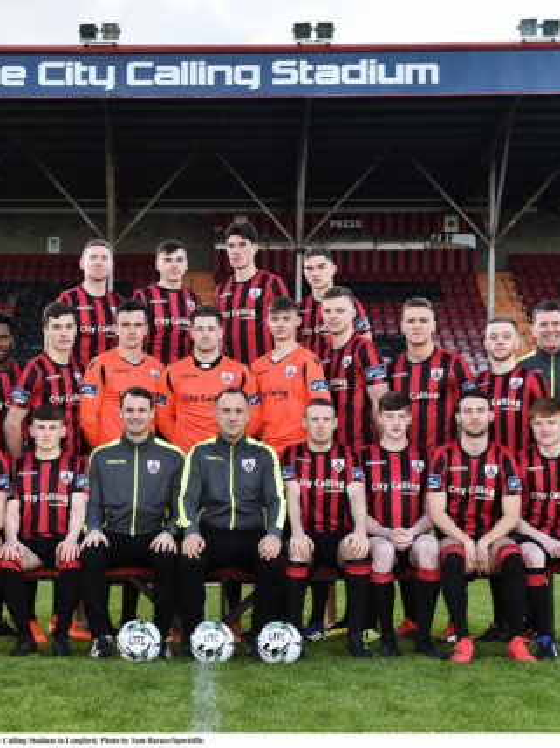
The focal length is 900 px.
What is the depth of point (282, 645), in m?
4.723
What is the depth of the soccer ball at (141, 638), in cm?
477.3
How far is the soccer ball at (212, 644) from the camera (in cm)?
470.7
